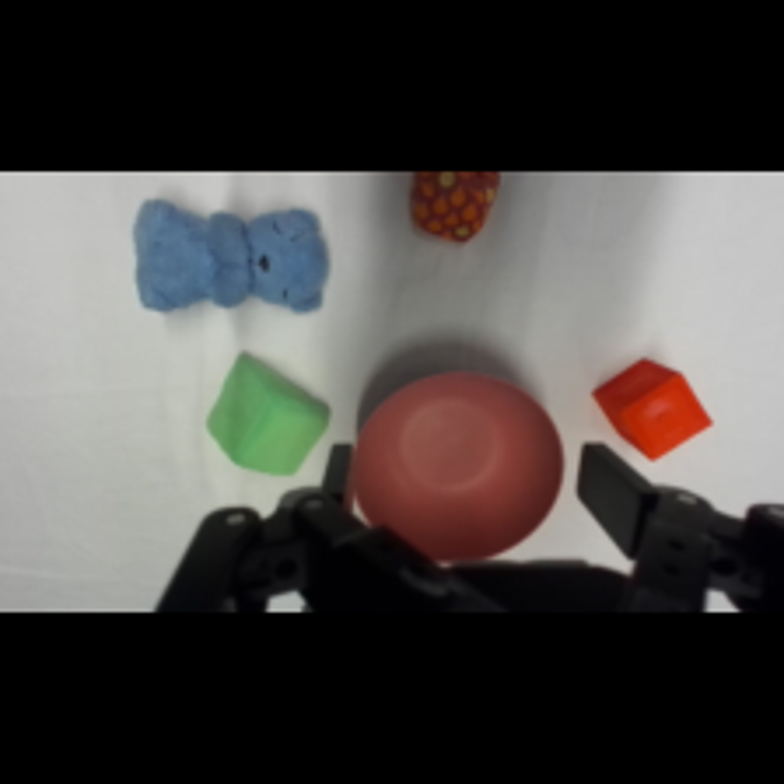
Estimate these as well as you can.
To shrink the gap between the red ball and the green block at column 264, row 414, which way in the picture should the red ball be slid, left or right?
(a) right
(b) left

b

Viewed from the camera, which direction does the orange-red cube at column 652, row 407 move if it trades places with the red ball: left or right?
(a) right
(b) left

b

In a 1x2 grid whose cells are indexed by increasing x, which cell contains the blue toy, column 1 or column 0?
(a) column 1
(b) column 0

b

Of the two sideways gaps around the blue toy, is the gap to the left border the larger one?
(a) no
(b) yes

a

